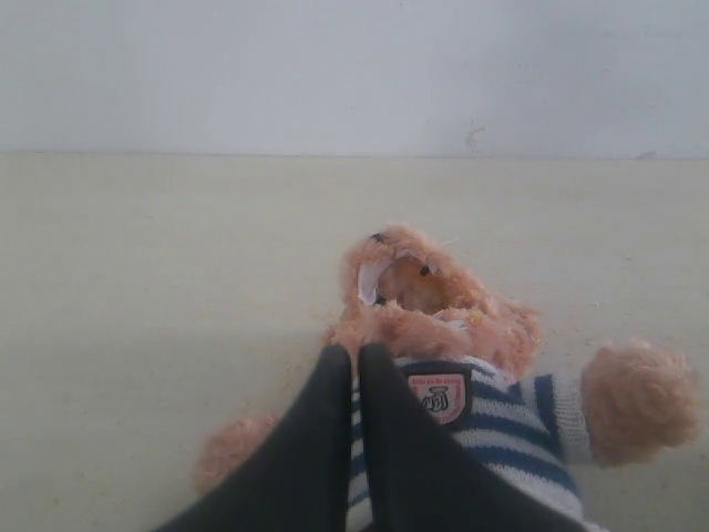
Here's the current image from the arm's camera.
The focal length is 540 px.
Q1. Tell me the distance from the viewpoint to the spot at <287, 79>.
A1. Roughly 59.0 cm.

Q2. How far does the camera sit from the spot at <361, 126>?
A2. The camera is 62.0 cm from the spot at <361, 126>.

Q3. How far does the spot at <668, 72> lie from the point of view of this shot?
A3. Estimated at 57.6 cm.

Q4. Give me the range from the camera to the spot at <678, 247>.
A4. Looks like 49.8 cm.

Q5. The spot at <411, 73> — depth?
A5. Roughly 58.3 cm from the viewpoint.

Q6. the depth at the spot at <186, 458>?
A6. Maybe 31.3 cm.

